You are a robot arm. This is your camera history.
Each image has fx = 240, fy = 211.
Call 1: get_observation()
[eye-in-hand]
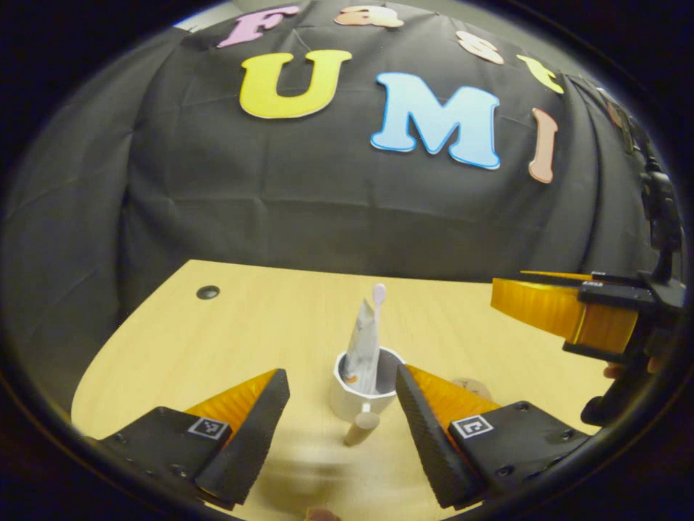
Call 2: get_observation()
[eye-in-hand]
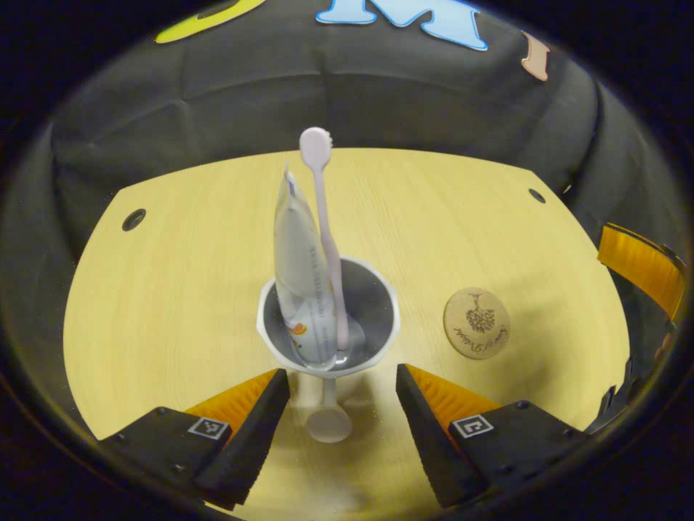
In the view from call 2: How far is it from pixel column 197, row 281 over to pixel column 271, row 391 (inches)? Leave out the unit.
7.6
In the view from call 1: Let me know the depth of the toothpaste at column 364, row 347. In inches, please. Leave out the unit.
9.1
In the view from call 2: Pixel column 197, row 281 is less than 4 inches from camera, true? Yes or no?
No.
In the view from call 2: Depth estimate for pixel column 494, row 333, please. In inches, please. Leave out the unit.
8.4
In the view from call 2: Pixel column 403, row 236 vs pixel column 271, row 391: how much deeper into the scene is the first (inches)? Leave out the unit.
7.1
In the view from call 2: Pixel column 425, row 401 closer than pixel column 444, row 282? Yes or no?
Yes.
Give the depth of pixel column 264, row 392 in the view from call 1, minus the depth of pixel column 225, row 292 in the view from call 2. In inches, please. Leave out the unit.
-4.8
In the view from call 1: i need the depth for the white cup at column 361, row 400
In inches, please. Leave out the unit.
8.0
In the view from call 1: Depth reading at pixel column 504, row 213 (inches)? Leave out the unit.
25.3
